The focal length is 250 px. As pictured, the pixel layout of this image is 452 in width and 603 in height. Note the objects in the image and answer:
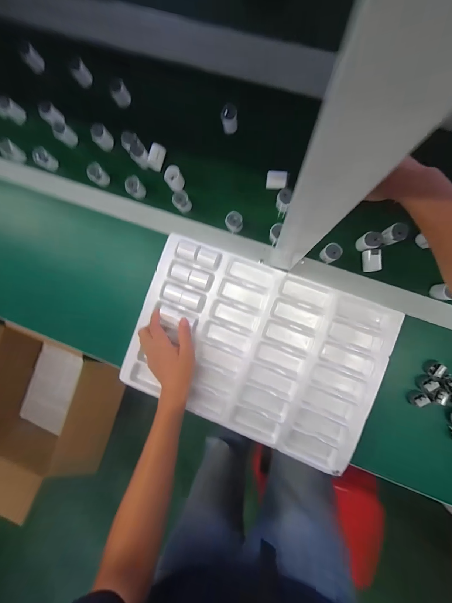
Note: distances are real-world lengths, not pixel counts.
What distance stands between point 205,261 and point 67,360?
3.526 feet

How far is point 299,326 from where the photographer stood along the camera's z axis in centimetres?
47.7

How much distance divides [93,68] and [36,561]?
1.998 meters

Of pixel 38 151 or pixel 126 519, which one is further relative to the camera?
pixel 38 151

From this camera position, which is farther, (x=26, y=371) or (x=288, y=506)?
(x=26, y=371)

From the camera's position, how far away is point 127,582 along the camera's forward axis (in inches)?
13.15

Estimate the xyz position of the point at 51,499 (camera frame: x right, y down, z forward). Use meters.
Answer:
(-0.891, 1.012, 1.298)

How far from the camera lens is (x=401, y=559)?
664mm

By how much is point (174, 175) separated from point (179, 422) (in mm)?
466

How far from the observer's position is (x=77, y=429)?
92.3 cm

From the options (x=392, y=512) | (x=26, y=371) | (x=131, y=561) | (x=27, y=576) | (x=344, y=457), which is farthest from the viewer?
(x=27, y=576)

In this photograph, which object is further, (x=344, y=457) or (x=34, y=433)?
(x=34, y=433)

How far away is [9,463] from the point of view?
1008 millimetres

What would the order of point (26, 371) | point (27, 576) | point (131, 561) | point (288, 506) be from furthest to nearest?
point (27, 576)
point (26, 371)
point (288, 506)
point (131, 561)

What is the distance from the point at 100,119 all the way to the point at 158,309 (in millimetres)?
591

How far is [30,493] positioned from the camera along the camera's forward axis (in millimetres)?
1037

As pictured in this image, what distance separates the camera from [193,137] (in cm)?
88.2

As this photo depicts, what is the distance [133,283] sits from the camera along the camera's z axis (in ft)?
2.643

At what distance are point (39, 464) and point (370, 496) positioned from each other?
1.266 meters

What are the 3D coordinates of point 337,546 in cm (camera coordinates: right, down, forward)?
(19.9, 43.7, 45.3)

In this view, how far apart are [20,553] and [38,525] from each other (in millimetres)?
109

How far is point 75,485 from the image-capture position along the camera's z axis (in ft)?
4.461

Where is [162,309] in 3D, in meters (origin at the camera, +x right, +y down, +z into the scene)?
(-0.125, 0.015, 0.502)
